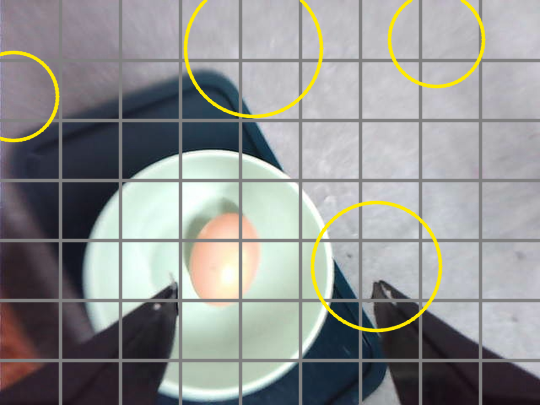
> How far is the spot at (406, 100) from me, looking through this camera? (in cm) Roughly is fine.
Roughly 35 centimeters from the viewpoint.
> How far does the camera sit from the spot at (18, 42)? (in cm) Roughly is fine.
The camera is 27 centimeters from the spot at (18, 42).
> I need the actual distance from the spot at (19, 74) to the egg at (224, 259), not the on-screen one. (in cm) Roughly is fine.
I get 19 centimeters.
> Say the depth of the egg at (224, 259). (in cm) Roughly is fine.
Depth: 26 centimeters.
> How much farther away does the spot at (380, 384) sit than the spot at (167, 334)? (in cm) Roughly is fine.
Looks like 17 centimeters.
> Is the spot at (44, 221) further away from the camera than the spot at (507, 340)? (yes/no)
No.
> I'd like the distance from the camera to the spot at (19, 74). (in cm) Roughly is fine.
Looks like 26 centimeters.
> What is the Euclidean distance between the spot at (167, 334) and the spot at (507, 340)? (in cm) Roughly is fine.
Somewhere around 33 centimeters.
